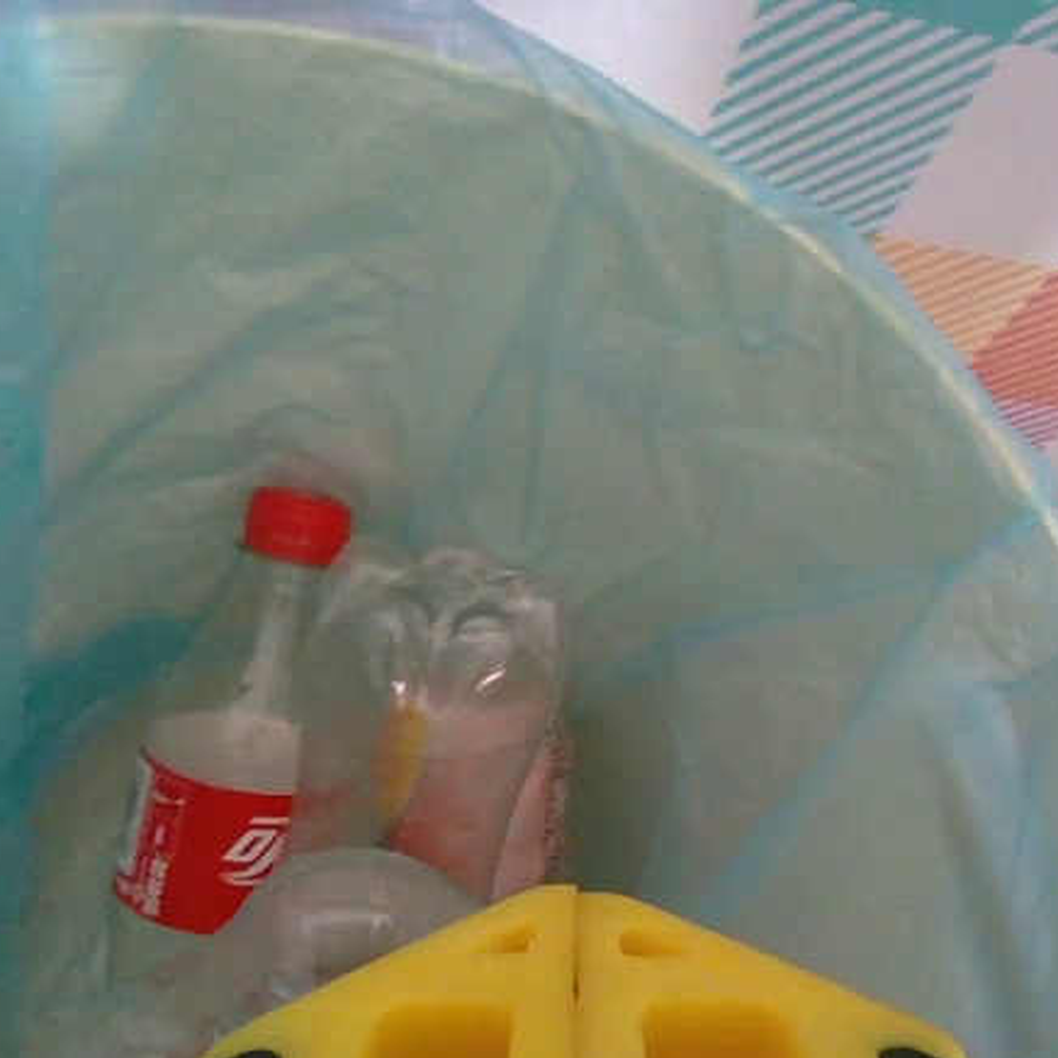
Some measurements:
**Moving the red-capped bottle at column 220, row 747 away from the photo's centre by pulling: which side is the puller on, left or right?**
left

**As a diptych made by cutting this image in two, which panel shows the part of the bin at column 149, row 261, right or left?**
left

